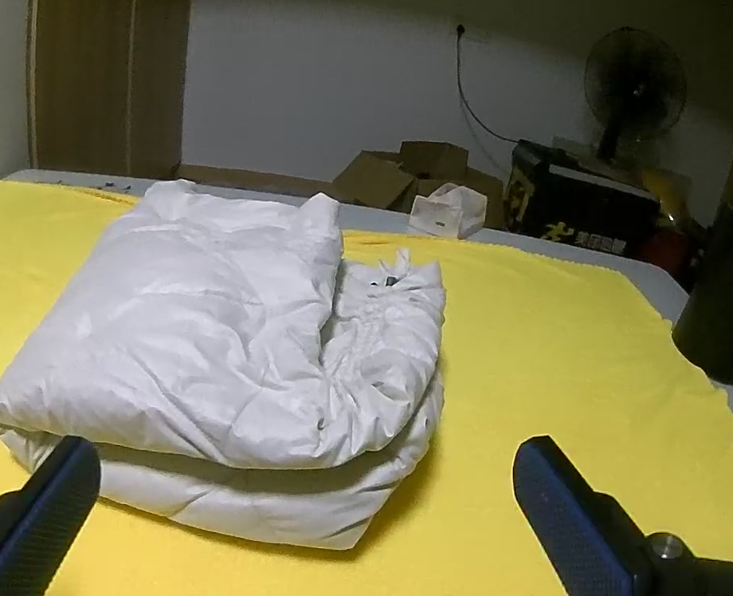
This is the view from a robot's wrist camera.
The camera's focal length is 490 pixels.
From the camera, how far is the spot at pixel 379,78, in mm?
By my estimate, the spot at pixel 379,78 is 2123 millimeters from the camera.
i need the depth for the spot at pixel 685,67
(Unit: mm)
The distance from the camera to the spot at pixel 685,67 is 1959 millimeters.
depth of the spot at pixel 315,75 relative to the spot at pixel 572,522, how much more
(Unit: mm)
Compared with the spot at pixel 572,522, the spot at pixel 315,75 is farther from the lens by 2033 millimeters.
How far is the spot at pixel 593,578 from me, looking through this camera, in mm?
The distance between the lens and the spot at pixel 593,578 is 79 millimeters.
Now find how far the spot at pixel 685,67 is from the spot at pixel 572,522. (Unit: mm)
The spot at pixel 685,67 lies at a distance from the spot at pixel 572,522 of about 2778 millimeters.
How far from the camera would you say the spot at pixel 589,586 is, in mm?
Looking through the camera, the spot at pixel 589,586 is about 79 millimeters away.
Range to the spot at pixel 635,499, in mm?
By my estimate, the spot at pixel 635,499 is 407 millimeters from the camera.
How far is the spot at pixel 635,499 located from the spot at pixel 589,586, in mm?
distance from the spot at pixel 635,499 to the spot at pixel 589,586 is roughly 422 millimeters
